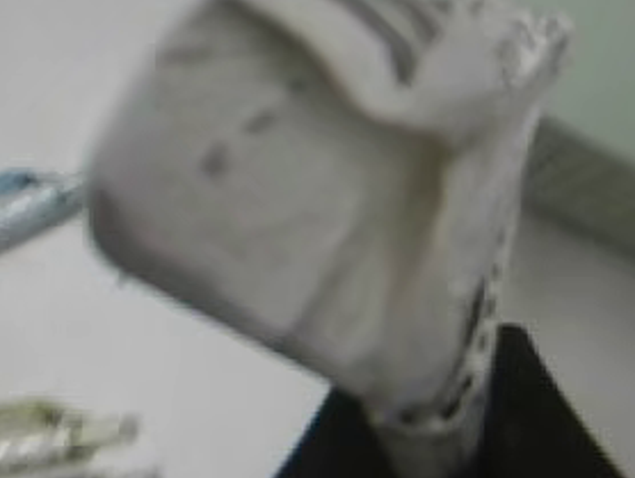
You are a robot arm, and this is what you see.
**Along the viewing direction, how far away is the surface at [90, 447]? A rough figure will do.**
27 cm.

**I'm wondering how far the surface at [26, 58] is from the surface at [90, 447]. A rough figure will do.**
10 cm.

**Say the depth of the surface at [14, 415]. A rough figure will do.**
27 cm.

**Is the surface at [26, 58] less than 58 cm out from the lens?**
Yes.

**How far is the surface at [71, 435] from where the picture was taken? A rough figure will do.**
27 cm.

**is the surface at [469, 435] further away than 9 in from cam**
No.

